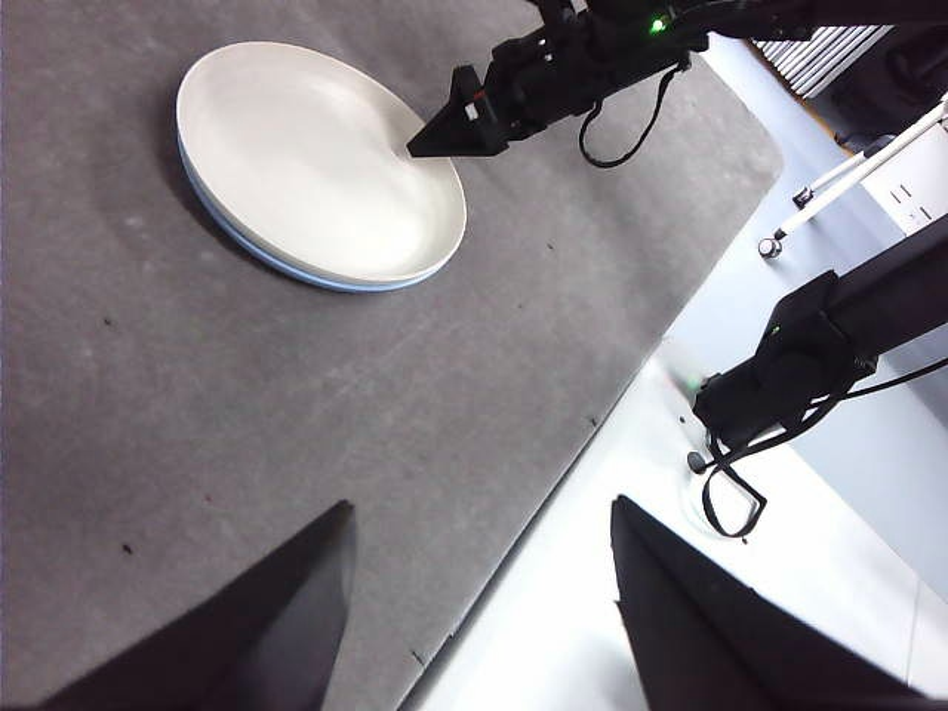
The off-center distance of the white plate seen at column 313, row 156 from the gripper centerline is 4.9 inches left.
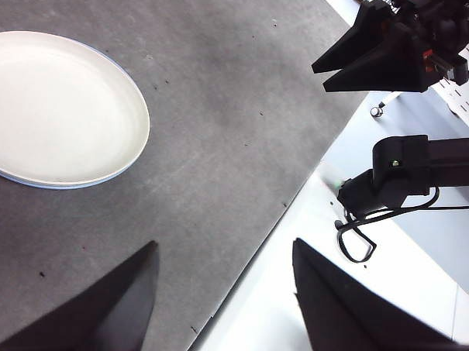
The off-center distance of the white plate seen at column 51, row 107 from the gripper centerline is 7.8 inches left.
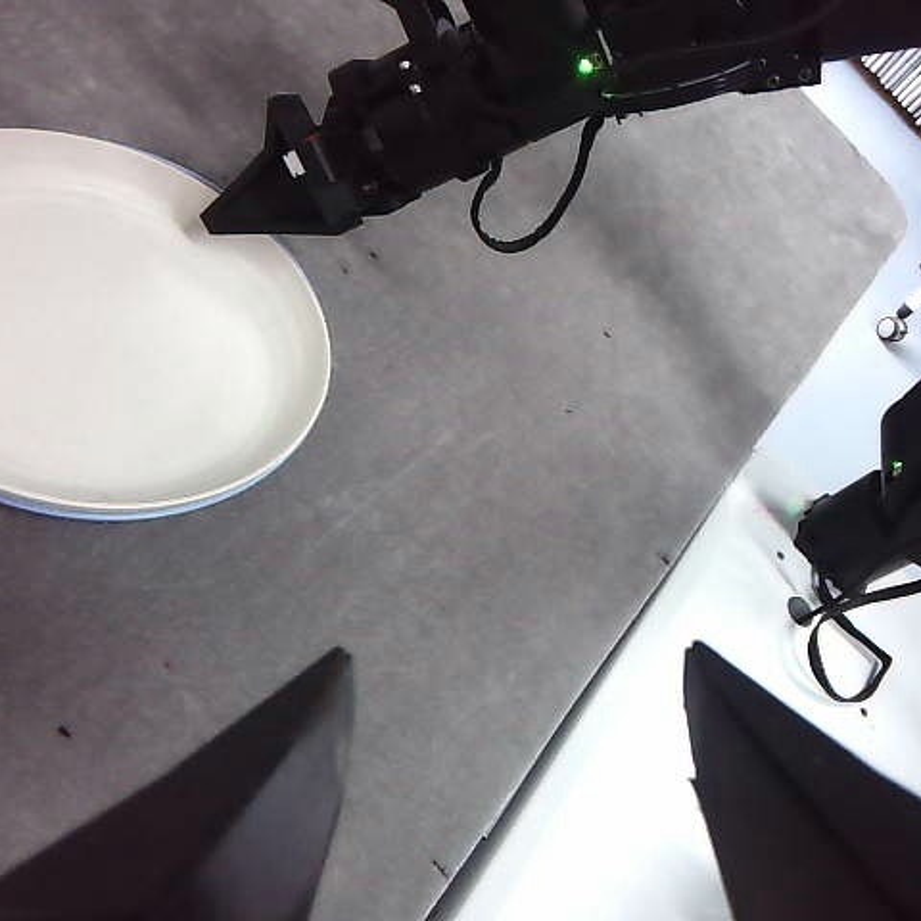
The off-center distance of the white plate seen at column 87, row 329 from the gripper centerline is 7.8 inches left.
